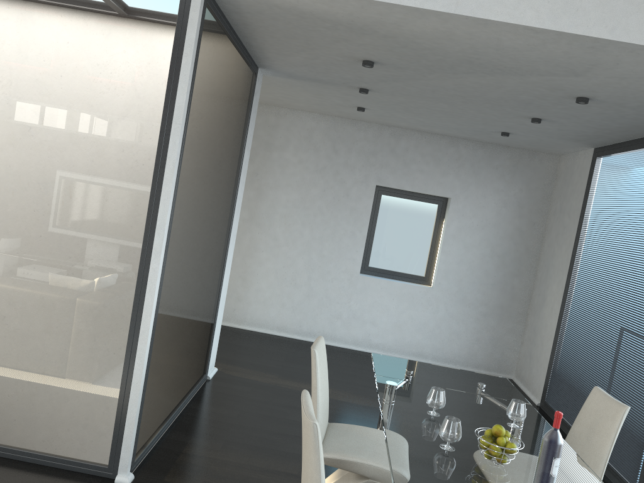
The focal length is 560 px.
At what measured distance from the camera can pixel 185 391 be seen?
4.13 meters

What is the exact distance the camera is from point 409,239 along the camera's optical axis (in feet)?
22.5

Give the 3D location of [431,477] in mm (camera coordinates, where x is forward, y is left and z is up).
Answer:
(2147, -423, -907)

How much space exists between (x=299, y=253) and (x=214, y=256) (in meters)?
2.47

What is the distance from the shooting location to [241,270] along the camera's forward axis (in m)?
6.76

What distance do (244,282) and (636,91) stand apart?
182 inches

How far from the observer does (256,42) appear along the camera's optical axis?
3861 millimetres

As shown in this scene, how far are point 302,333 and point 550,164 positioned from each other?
3.55 meters

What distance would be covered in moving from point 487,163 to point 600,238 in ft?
5.87

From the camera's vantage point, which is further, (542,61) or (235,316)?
(235,316)

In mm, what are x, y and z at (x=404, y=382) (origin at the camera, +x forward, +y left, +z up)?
(3288, -484, -832)

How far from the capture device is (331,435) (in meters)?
3.02

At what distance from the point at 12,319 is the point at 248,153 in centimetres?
242

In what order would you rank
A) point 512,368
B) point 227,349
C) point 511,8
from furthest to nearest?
point 512,368 → point 227,349 → point 511,8

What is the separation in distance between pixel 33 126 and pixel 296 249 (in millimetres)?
4009

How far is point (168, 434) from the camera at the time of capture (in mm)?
3709

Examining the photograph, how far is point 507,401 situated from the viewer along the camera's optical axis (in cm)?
328

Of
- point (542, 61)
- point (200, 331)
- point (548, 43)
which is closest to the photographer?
point (548, 43)

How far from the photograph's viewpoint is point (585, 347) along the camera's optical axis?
5035 mm

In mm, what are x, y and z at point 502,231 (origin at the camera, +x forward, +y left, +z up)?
(6591, -2137, 123)

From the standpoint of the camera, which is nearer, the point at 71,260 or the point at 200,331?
the point at 71,260

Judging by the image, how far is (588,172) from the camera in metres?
5.63

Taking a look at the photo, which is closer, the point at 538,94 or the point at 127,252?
the point at 127,252
